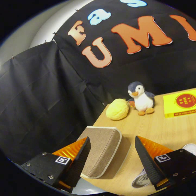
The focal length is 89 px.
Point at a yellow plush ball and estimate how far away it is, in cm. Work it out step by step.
Pixel: (117, 109)
Opposite edges: (106, 109), (129, 109)
Span in the image = 129 − 106 = 23 px
Actual span ≈ 15.5 cm
Depth = focal length × actual span ÷ span in the image = 89 × 15.5 ÷ 23 = 60.0 cm
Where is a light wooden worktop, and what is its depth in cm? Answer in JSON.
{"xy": [174, 131], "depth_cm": 32.8}
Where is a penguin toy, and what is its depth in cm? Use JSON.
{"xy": [141, 98], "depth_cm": 51.9}
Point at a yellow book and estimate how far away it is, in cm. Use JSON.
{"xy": [185, 102], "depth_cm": 37.1}
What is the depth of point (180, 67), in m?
0.444
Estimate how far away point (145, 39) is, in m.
0.430
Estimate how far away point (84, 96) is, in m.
1.079
